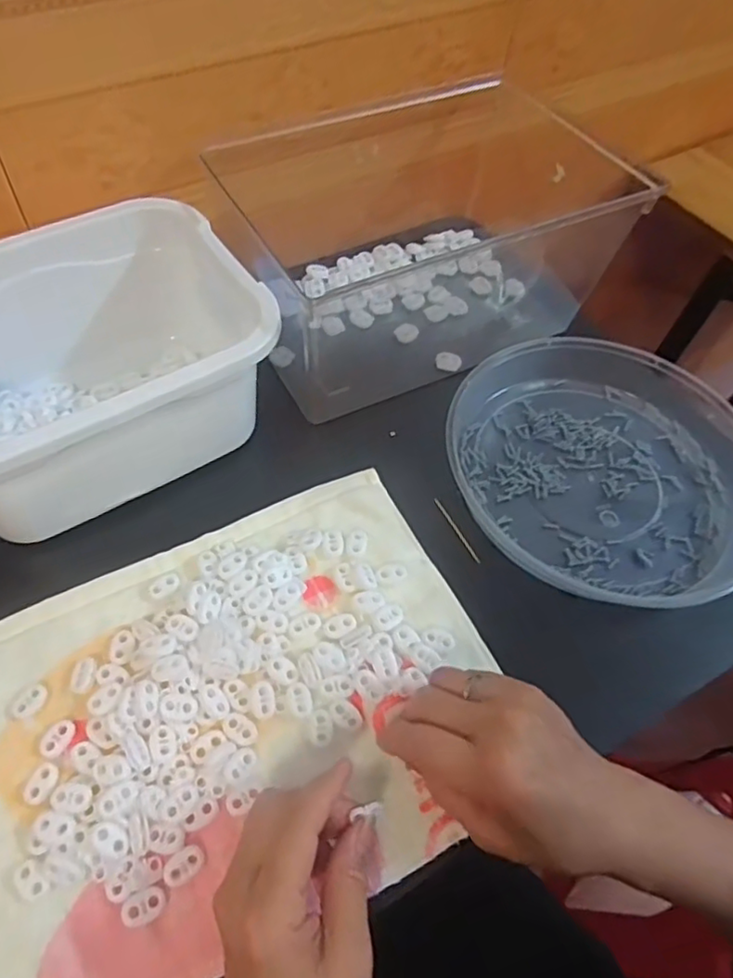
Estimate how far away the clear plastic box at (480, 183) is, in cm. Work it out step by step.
Edges: (281, 314), (662, 185)
Actual size ≈ 35.7 cm
Apparent size = √((662 − 281)² + (314 − 185)²) = 402 px
Focal length ≈ 600 px
Distance from the camera = focal length × actual size / apparent size = 600 × 35.7 / 402 = 53.3 cm
